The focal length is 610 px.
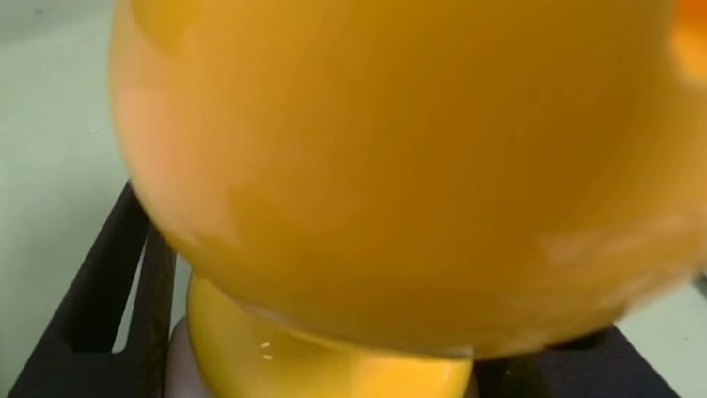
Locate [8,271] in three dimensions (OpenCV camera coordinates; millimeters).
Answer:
(-86, 18, 140)

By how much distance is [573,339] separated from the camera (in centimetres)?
9.1

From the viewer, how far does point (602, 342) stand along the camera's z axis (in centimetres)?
9.3

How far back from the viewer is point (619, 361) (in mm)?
91

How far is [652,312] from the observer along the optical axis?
6.17 inches

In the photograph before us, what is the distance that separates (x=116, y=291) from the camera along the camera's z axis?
0.302ft

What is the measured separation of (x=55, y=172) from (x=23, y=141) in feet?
0.052

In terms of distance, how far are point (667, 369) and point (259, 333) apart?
0.344 ft

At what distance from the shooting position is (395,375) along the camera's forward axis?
8.9 cm

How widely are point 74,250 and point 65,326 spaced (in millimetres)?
68

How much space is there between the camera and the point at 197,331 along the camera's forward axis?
0.095 meters

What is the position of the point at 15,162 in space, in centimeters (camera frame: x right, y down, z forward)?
(-9.4, -1.0, 15.6)

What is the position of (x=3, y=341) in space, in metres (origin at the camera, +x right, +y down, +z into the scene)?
(-0.082, 0.034, 0.132)

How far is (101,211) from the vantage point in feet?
0.501

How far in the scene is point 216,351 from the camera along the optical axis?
0.299 feet
